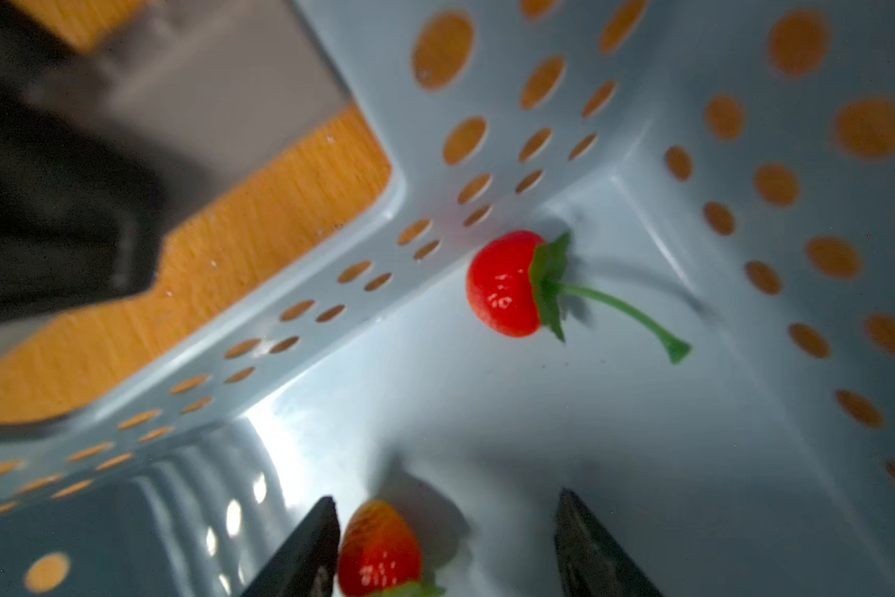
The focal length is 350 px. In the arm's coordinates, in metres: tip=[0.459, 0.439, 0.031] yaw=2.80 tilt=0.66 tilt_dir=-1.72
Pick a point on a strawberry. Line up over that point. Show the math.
Strawberry: pixel (513, 274)
Going straight down, the gripper lands at: (439, 502)
Offset right in the picture ~ 0.022 m
Offset up in the picture ~ 0.059 m
Picture right, in the arm's axes = (cos(yaw), sin(yaw)) = (cos(2.80), sin(2.80)) = (-0.942, 0.335)
Picture up, in the arm's axes = (-sin(yaw), cos(yaw)) = (-0.335, -0.942)
Move = offset right * picture right + offset up * picture up = 0.022 * (-0.942, 0.335) + 0.059 * (-0.335, -0.942) = (-0.040, -0.048) m
Target = tip + move = (0.459, 0.439) + (-0.040, -0.048) = (0.419, 0.391) m
Distance to move = sqrt((-0.040)**2 + (-0.048)**2) = 0.062 m
Lined up to begin with (within 0.02 m)? 0.062 >= 0.02, so no
